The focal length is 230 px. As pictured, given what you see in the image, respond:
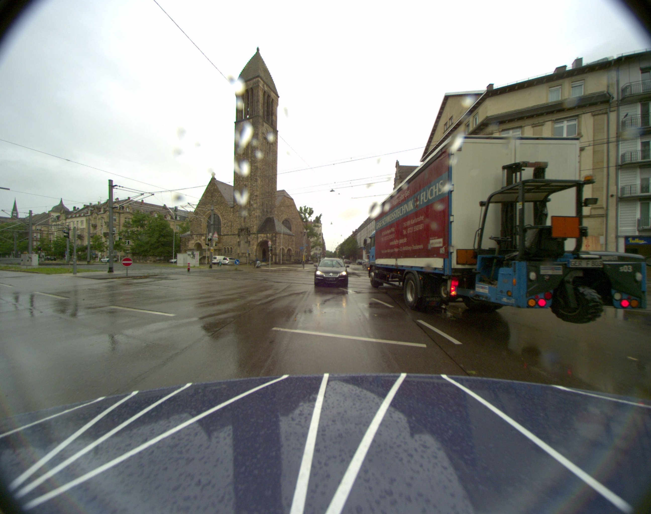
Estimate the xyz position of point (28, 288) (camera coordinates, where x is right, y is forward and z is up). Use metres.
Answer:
(-14.51, 11.10, -1.41)

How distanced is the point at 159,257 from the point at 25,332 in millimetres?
61054

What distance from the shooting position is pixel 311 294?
10.1 m

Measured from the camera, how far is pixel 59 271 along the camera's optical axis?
1919cm

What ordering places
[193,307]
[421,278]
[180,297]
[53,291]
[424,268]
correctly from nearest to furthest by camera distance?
[424,268] < [421,278] < [193,307] < [180,297] < [53,291]

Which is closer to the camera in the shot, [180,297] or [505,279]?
[505,279]

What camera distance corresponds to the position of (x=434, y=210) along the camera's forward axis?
16.6 feet

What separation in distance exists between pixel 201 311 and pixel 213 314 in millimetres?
636

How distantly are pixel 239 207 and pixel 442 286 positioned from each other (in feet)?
176

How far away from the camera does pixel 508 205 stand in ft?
12.7

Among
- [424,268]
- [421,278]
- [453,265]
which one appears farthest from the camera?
[421,278]

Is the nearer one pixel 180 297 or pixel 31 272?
pixel 180 297

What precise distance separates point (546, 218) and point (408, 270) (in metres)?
3.22

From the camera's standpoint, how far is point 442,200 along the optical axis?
15.2ft

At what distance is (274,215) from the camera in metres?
55.0

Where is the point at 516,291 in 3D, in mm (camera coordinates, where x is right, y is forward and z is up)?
(2725, 3279, -459)

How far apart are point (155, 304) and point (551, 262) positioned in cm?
1027

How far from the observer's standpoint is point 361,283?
13664 millimetres

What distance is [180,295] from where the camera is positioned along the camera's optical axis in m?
9.54

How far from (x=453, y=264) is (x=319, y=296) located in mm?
5982

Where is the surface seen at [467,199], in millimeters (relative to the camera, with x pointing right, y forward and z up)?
(2668, 4338, 1134)

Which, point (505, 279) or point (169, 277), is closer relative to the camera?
point (505, 279)

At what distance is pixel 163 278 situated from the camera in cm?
1668
